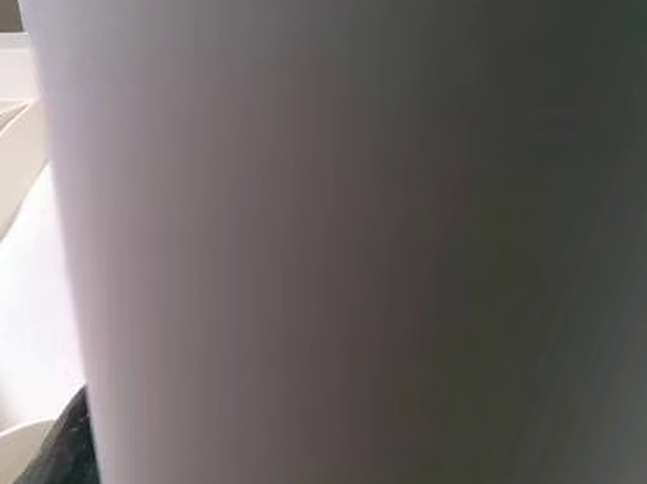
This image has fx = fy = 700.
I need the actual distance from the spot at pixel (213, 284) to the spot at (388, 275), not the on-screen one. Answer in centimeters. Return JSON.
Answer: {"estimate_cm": 1.2}
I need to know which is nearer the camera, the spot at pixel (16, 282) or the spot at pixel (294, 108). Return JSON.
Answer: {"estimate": "spot at pixel (294, 108)"}
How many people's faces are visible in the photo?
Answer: None are visible.
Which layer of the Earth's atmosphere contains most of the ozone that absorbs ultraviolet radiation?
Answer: The stratosphere contains most of the ozone that absorbs ultraviolet radiation.
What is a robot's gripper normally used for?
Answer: It is normally used for grasping, holding and moving objects.
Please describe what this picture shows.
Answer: A smooth, blurred grey surface very close to the camera fills most of the view, with a strip of bright white and cream shapes and a dark patch visible along the left edge.
